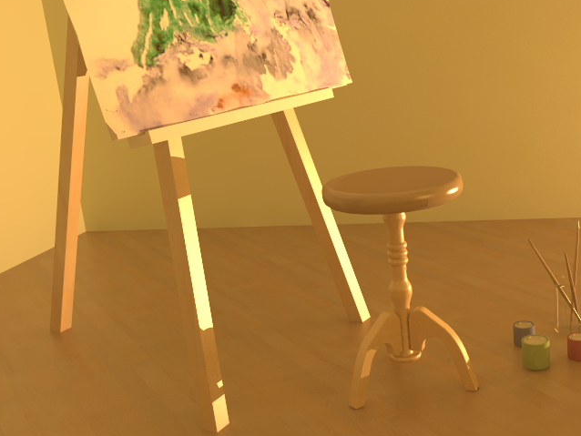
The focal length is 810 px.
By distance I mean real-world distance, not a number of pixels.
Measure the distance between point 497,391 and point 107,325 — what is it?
1.43 meters

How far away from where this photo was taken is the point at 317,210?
2472 millimetres

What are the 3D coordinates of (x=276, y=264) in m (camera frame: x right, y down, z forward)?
(-0.06, 0.19, 3.31)

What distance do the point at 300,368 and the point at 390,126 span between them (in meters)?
1.65

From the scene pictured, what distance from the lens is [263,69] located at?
2.24 meters

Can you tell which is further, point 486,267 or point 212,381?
point 486,267

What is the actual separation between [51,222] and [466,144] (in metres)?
2.03

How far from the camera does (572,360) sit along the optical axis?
2.11 metres

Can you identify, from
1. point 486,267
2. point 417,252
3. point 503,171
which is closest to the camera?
point 486,267

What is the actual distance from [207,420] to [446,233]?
178cm

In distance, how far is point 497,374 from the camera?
2.08m

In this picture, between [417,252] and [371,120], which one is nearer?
[417,252]

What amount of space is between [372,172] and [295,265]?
47.8 inches

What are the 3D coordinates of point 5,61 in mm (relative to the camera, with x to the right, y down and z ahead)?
(-1274, -700, 3768)

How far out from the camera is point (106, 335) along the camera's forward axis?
274 cm

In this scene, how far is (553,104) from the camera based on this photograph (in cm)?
339

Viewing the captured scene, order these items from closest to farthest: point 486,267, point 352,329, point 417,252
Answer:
point 352,329 → point 486,267 → point 417,252

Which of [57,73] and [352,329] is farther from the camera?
[57,73]

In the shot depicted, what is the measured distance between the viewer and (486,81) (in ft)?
11.3

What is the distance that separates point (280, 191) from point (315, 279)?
36.5 inches

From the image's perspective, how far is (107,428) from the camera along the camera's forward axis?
207 cm

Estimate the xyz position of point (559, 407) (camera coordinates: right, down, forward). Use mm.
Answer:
(642, 452, 1871)

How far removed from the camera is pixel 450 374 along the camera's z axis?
6.95ft
